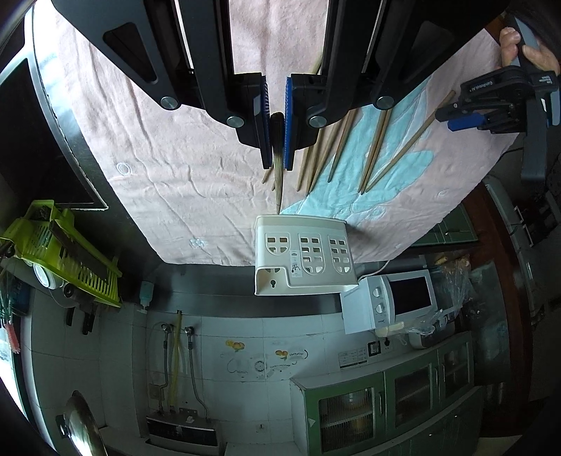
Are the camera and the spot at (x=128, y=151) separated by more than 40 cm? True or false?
False.
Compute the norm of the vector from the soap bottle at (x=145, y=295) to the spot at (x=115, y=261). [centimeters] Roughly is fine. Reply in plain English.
The 3D distance between the soap bottle at (x=145, y=295) and the spot at (x=115, y=261) comes to 32 cm.
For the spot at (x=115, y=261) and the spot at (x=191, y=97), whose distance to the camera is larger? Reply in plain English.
Of the spot at (x=115, y=261) and the spot at (x=191, y=97), the more remote from the camera is the spot at (x=115, y=261).
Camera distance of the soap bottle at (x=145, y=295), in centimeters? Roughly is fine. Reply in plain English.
The soap bottle at (x=145, y=295) is at a depth of 84 cm.
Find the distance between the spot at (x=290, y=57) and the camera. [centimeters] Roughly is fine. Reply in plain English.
In this image, the depth of the spot at (x=290, y=57) is roughly 18 cm.
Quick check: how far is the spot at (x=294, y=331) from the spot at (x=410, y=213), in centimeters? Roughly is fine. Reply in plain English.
The real-world distance between the spot at (x=294, y=331) and the spot at (x=410, y=213) is approximately 90 cm.
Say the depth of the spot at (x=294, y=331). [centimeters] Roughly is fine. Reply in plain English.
The spot at (x=294, y=331) is at a depth of 105 cm.
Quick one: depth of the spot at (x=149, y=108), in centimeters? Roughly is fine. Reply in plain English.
From where the picture was taken, the spot at (x=149, y=108) is about 21 cm away.
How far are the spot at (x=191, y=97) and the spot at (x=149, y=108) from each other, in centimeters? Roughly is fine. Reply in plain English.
A straight line from the spot at (x=191, y=97) to the spot at (x=149, y=108) would be 21 cm long.
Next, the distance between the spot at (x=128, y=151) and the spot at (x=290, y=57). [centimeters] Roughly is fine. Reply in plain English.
A string stretched from the spot at (x=128, y=151) to the spot at (x=290, y=57) would measure 26 cm.
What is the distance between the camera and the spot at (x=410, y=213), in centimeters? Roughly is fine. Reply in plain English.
Seen from the camera, the spot at (x=410, y=213) lies at a depth of 45 cm.
